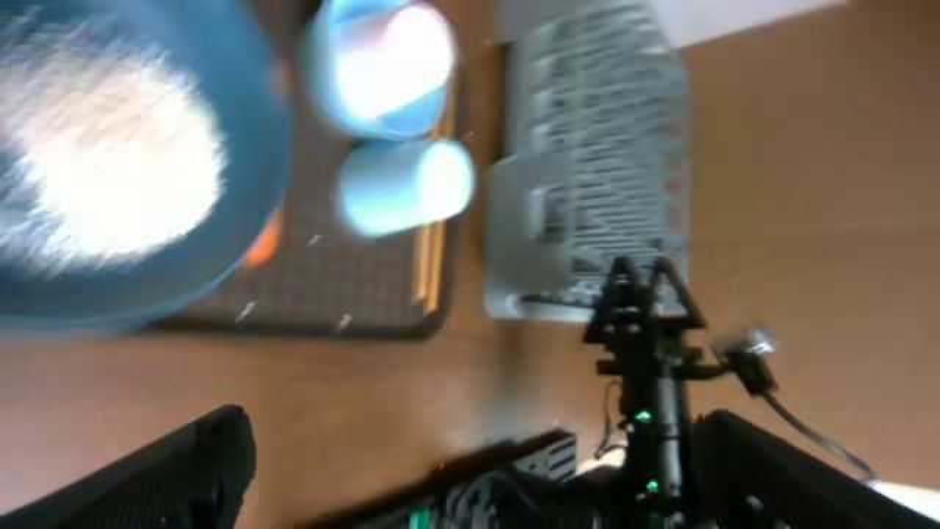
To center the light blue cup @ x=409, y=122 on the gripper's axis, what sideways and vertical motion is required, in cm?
left 5.2 cm, then up 0.7 cm

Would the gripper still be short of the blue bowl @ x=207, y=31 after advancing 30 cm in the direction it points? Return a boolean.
false

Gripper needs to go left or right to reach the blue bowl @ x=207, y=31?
left

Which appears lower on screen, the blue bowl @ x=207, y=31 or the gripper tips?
the gripper tips

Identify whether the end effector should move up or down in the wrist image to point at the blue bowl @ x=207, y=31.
up

